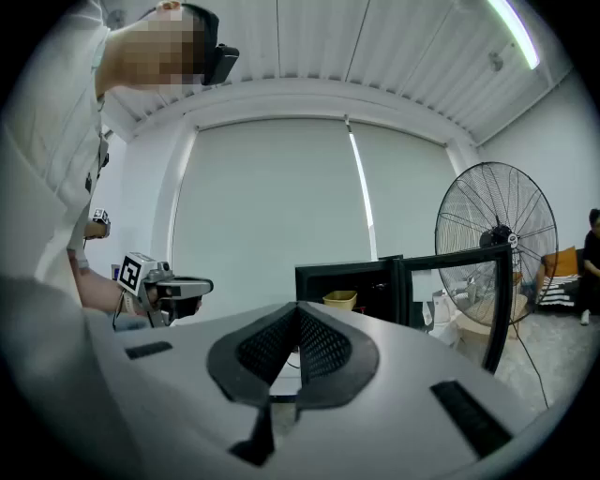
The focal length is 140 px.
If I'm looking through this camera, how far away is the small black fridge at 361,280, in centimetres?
Depth: 62.2 centimetres.
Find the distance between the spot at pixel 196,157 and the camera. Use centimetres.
It's 118.4 centimetres away.
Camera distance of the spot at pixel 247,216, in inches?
43.0 inches, roughly.
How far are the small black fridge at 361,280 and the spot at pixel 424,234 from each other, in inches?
~43.0 inches
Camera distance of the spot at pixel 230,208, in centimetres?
109.8 centimetres or so.
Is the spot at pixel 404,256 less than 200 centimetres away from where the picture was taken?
Yes
